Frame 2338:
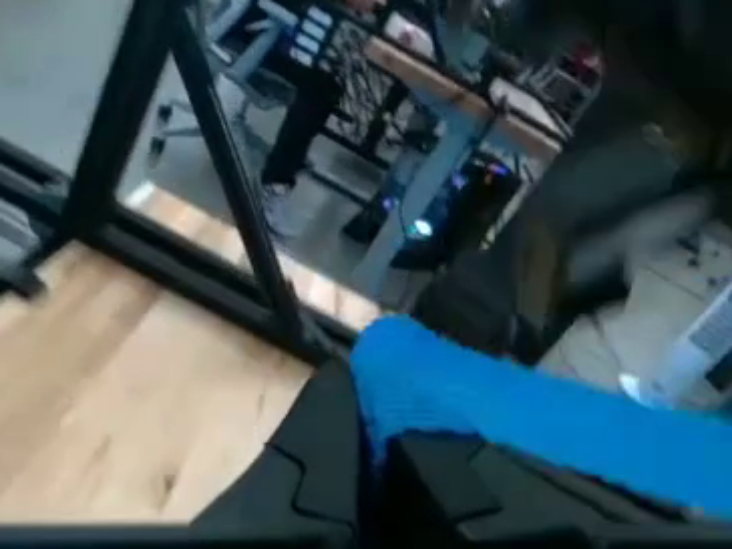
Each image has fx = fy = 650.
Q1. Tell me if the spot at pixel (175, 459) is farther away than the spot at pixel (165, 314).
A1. Nope

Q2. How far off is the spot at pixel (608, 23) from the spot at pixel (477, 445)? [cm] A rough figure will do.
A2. 18 cm

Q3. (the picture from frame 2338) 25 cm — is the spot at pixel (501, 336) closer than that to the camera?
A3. Nope

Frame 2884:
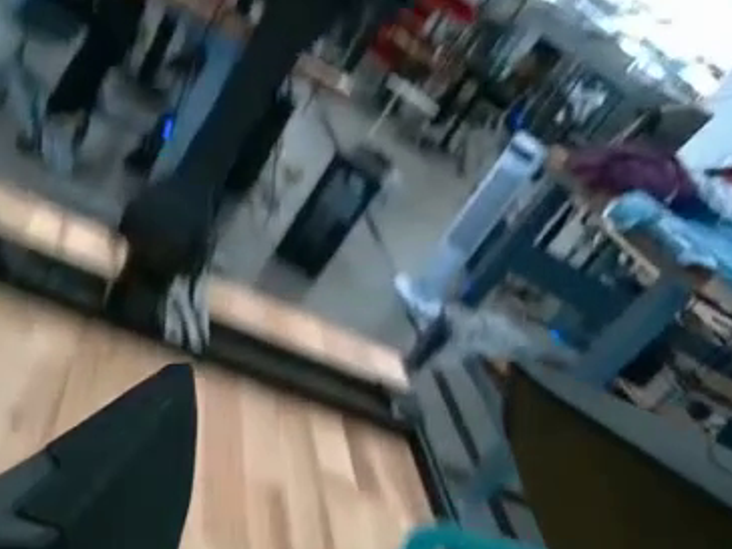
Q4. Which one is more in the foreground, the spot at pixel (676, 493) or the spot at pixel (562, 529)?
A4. The spot at pixel (676, 493)

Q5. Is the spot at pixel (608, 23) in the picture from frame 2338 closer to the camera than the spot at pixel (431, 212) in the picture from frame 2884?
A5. Yep

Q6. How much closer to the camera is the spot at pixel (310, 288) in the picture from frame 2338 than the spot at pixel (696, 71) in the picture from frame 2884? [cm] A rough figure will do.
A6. 393 cm

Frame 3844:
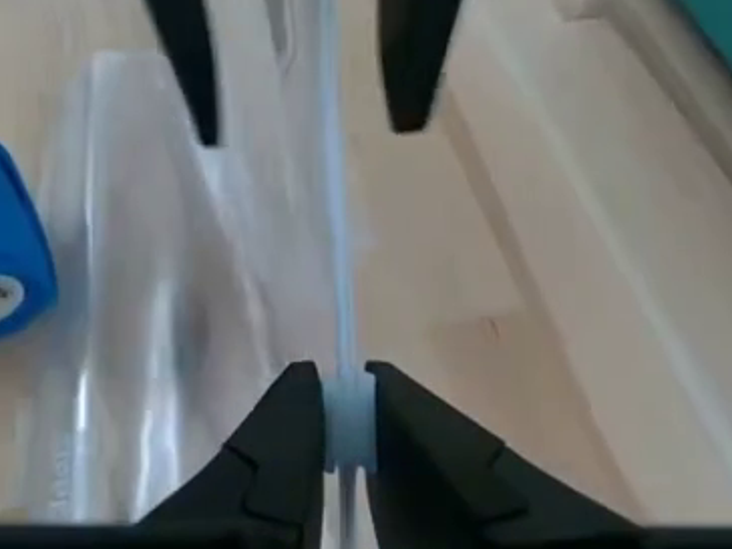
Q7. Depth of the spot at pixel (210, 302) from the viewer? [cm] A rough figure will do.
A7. 22 cm

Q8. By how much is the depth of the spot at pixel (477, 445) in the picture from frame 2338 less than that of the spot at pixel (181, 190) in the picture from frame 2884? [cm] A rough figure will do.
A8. 52 cm

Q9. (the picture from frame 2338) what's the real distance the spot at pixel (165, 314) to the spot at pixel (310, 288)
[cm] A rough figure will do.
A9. 21 cm

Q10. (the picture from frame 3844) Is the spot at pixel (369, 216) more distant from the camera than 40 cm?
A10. Nope

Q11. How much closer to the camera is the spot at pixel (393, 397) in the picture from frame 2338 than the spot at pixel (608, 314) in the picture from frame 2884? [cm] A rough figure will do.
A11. 213 cm

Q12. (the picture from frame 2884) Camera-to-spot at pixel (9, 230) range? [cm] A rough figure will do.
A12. 65 cm

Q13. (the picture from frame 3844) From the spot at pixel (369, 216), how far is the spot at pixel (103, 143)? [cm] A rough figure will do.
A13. 11 cm

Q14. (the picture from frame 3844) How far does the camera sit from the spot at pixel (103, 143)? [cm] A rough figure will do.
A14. 24 cm

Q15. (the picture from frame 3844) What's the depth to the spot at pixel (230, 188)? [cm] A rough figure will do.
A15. 24 cm

